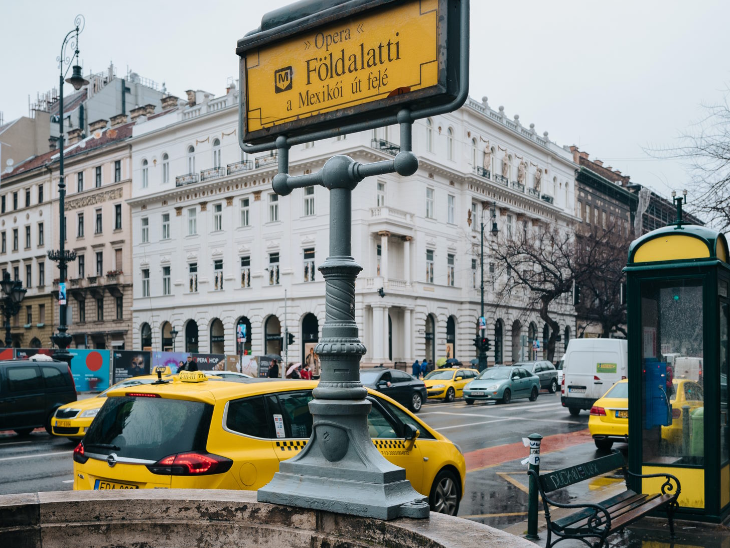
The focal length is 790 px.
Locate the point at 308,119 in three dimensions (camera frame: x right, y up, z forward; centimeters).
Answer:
(-29, 78, 401)

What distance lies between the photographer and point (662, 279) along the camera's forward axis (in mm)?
8663

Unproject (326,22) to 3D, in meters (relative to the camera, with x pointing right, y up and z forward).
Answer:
(-0.19, 1.23, 3.87)

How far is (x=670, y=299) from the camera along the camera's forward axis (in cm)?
885

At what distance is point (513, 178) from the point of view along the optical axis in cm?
6121

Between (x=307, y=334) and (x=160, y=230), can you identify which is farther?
(x=160, y=230)

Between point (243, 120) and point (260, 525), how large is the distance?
2126 millimetres

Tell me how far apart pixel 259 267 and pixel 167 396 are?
1751 inches

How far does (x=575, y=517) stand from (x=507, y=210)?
54220 millimetres

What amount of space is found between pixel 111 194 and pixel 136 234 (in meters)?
4.46

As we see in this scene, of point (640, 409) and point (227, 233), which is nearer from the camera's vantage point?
point (640, 409)

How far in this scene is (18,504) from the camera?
145 inches

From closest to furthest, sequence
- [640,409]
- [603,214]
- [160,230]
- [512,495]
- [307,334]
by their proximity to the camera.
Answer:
[640,409], [512,495], [307,334], [160,230], [603,214]

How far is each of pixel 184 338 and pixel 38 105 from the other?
126ft

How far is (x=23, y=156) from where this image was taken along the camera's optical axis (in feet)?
238

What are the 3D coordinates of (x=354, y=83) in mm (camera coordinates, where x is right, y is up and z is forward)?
(-49, 916, 3795)

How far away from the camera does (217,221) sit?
2121 inches

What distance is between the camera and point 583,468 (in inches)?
275

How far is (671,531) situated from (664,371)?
180 cm

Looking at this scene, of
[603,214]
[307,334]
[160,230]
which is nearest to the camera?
[307,334]

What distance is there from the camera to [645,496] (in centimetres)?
783

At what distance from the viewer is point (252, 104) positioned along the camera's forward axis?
4.29 meters

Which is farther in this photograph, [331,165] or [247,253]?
[247,253]
